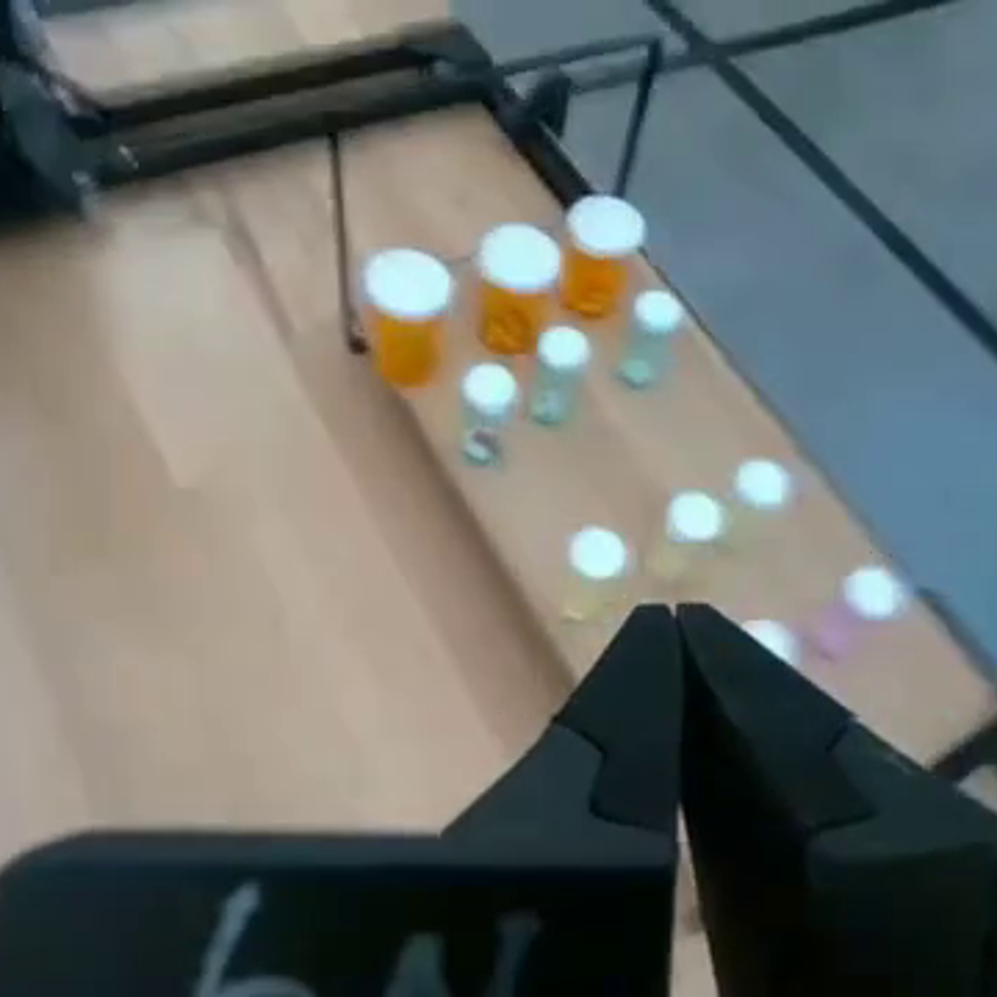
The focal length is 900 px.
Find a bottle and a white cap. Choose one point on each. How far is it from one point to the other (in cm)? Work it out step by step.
Bottle: pixel (566, 350), depth ~ 48.1 cm
White cap: pixel (405, 278), depth ~ 48.2 cm
Gap across the image ~ 9.5 cm
Depth gap = 48.2 - 48.1 = 0.1 cm
Total distance = sqrt(gap across the image**2 + depth gap**2) = sqrt(9.5**2 + 0.1**2) = 9.5 cm
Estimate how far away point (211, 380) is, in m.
0.556
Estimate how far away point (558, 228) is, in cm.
67.6
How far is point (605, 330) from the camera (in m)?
0.575
